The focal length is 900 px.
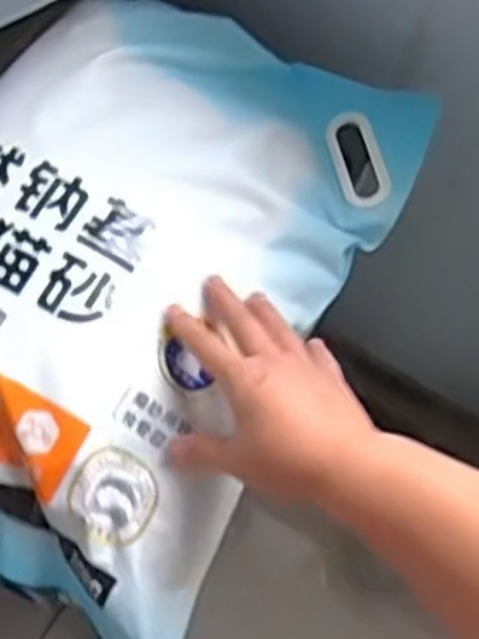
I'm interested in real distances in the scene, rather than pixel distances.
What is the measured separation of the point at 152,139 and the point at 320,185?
0.143 metres

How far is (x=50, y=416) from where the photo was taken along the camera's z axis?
1.680ft

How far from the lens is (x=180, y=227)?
1.891ft

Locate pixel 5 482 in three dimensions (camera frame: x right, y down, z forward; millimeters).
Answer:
(-137, 95, 517)

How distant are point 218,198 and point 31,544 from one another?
0.252 m

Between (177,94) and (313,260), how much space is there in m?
0.149

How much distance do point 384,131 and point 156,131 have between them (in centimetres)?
18.8

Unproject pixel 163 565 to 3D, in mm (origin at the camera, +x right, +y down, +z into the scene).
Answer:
(-44, 143, 516)

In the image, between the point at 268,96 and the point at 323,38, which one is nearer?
the point at 268,96

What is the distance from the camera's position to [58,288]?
1.754ft

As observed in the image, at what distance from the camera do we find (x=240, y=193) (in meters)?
0.611

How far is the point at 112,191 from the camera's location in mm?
573

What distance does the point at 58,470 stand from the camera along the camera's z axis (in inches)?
20.05

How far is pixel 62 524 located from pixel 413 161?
1.195ft

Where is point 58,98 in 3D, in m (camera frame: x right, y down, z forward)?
(-0.122, -0.148, 0.601)

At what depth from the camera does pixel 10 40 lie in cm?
63.5

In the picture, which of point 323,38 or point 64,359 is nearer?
point 64,359

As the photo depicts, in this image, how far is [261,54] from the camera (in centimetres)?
69.6

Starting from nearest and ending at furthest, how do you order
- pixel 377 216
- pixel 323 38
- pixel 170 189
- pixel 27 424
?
1. pixel 27 424
2. pixel 170 189
3. pixel 377 216
4. pixel 323 38

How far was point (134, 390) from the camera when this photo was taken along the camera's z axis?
0.529 m

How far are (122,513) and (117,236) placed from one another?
17.1 centimetres

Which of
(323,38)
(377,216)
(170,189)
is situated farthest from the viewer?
(323,38)

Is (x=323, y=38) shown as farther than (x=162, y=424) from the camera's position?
Yes
